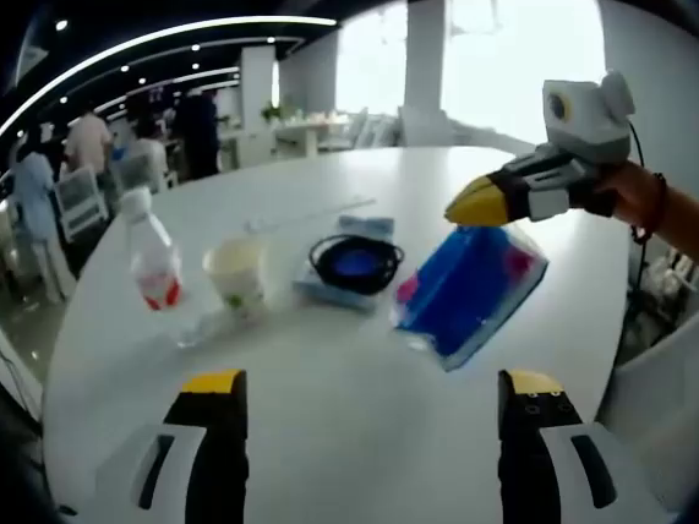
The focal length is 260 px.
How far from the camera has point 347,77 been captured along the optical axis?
138.52 inches

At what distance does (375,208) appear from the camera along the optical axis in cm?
54.8

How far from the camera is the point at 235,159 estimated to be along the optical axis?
2.839 metres

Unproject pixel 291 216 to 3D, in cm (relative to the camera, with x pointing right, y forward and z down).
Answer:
(-11.9, 52.2, -9.4)

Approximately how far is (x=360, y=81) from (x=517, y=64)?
8.208 feet

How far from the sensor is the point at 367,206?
0.558m

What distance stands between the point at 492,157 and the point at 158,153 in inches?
100.50

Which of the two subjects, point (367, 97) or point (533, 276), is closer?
point (533, 276)

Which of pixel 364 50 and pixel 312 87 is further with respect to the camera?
pixel 312 87

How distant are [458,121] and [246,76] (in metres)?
4.533

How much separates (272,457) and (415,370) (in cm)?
15.2

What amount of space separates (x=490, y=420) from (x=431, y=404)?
5.7 centimetres

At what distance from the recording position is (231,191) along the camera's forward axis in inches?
26.98

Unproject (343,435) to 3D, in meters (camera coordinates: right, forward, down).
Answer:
(-0.007, 0.175, 0.138)

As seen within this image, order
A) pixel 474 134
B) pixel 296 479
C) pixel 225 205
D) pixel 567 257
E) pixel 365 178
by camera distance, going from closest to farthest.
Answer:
pixel 296 479
pixel 567 257
pixel 225 205
pixel 365 178
pixel 474 134

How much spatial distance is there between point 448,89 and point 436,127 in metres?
1.326

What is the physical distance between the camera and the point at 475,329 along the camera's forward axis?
0.165 metres

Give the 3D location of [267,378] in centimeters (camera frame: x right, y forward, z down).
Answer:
(-7.9, 21.9, 10.9)

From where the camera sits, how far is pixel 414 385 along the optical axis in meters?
0.212

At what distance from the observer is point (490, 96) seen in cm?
186.3

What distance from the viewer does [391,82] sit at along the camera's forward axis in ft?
9.469

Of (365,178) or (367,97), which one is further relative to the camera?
(367,97)

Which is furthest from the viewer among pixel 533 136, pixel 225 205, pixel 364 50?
pixel 364 50
